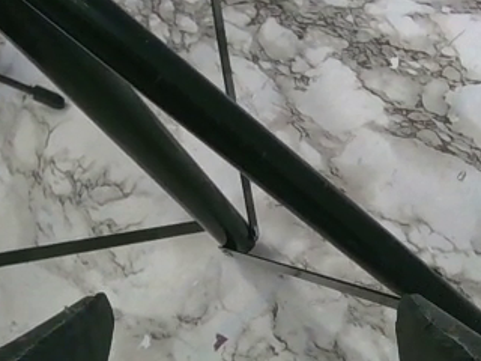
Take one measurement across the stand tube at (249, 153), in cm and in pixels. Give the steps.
Physical size ≈ 1.2 cm
Opposite edges: (237, 168), (268, 131)
Size in pixels = √((268 − 237)² + (168 − 131)²) = 48 px
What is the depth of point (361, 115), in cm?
35.2
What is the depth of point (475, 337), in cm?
11.1
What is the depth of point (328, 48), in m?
0.38
